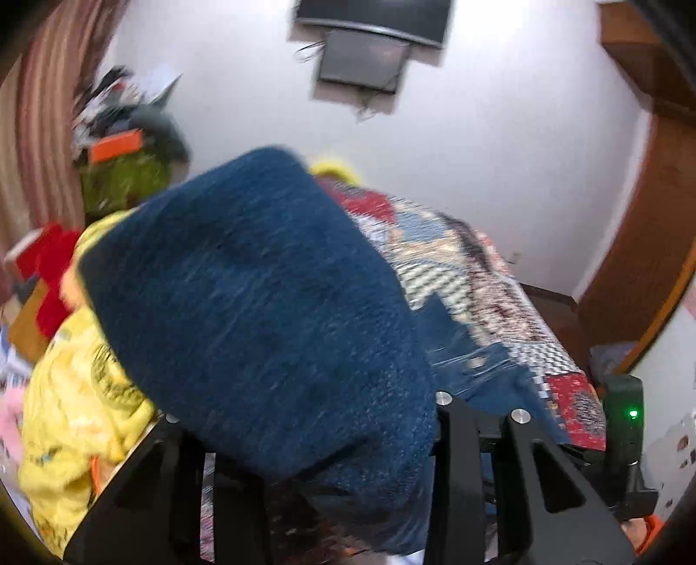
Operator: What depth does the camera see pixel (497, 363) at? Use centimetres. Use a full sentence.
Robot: Pixel (497, 363) lies at roughly 30.9 centimetres from the camera.
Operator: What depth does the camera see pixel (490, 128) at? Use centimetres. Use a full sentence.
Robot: Pixel (490, 128) lies at roughly 106.5 centimetres from the camera.
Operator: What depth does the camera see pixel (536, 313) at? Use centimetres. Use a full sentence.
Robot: Pixel (536, 313) lies at roughly 54.0 centimetres from the camera.
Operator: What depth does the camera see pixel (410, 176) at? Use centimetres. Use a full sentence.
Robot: Pixel (410, 176) lies at roughly 126.5 centimetres from the camera.
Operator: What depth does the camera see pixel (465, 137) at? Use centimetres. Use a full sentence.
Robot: Pixel (465, 137) lies at roughly 111.1 centimetres from the camera.
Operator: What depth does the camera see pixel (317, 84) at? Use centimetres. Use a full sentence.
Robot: Pixel (317, 84) lies at roughly 99.5 centimetres from the camera.
